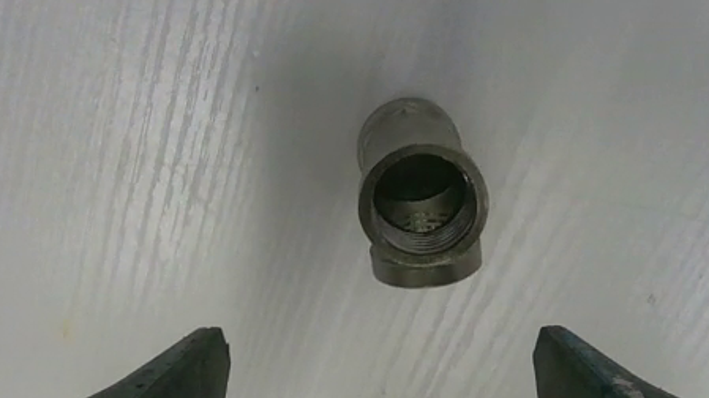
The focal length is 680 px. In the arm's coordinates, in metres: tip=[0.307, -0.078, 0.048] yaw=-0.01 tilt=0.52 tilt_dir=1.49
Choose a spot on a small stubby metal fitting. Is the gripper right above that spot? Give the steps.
Small stubby metal fitting: pixel (422, 183)
Going straight down, the gripper lands at: (376, 272)
Gap right in the picture ~ 0.010 m
Gap up in the picture ~ 0.033 m
Picture right, in the arm's axes = (cos(yaw), sin(yaw)) = (cos(-0.01), sin(-0.01)) = (1.000, -0.010)
Picture up, in the arm's axes = (-sin(yaw), cos(yaw)) = (0.010, 1.000)
Move = gap right * picture right + gap up * picture up = 0.010 * (1.000, -0.010) + 0.033 * (0.010, 1.000) = (0.010, 0.033) m
New position = tip + move = (0.307, -0.078) + (0.010, 0.033) = (0.317, -0.045) m
Length of the move = sqrt(0.010**2 + 0.033**2) = 0.034 m
Lined up (within 0.02 m)? 0.034 >= 0.02, so no
